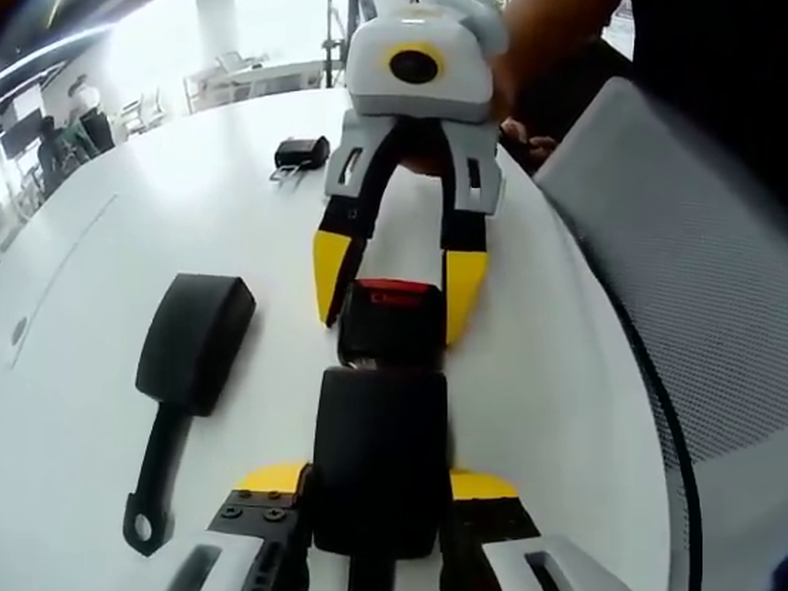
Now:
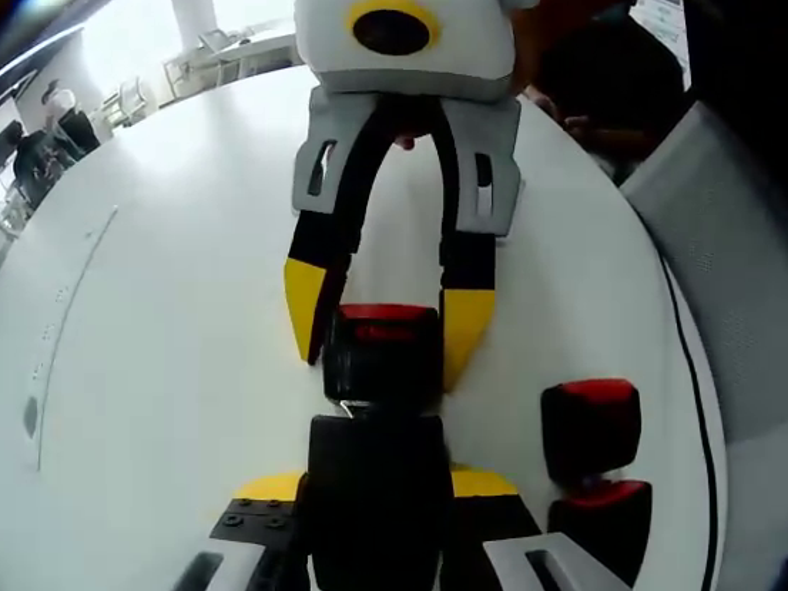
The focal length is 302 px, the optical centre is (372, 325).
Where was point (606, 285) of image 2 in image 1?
hidden
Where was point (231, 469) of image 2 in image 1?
[130, 337]
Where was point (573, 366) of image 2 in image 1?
hidden
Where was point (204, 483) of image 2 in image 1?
[112, 348]
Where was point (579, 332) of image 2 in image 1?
[416, 263]
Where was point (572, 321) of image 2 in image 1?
[410, 255]
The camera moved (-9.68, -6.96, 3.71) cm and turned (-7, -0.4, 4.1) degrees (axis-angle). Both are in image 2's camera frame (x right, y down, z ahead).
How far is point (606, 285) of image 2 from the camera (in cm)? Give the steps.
Match in image 1: hidden, so can't triangulate
Depth by eye ≈ 16.4 cm
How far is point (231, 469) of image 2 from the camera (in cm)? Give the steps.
Match in image 1: (130, 337)
Lens distortion: too large to triangulate
Depth by eye ≈ 12.5 cm
